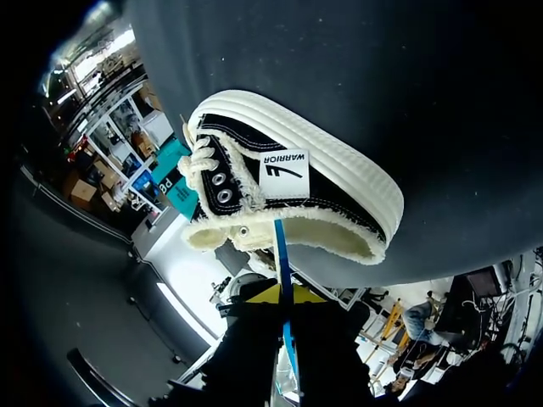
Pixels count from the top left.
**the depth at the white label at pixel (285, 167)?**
About 4.4 in.

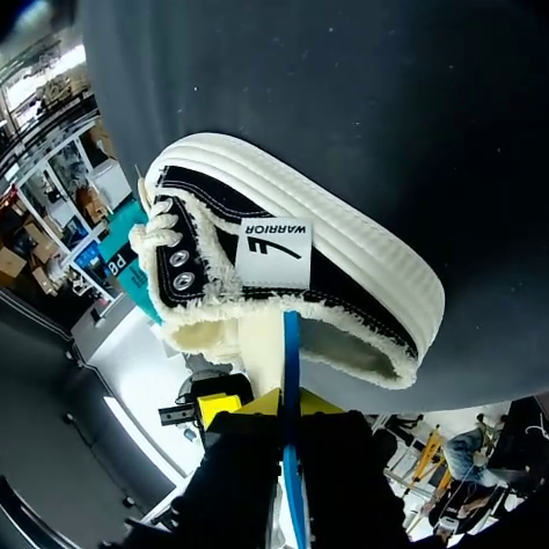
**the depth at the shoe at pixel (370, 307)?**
About 3.8 in.

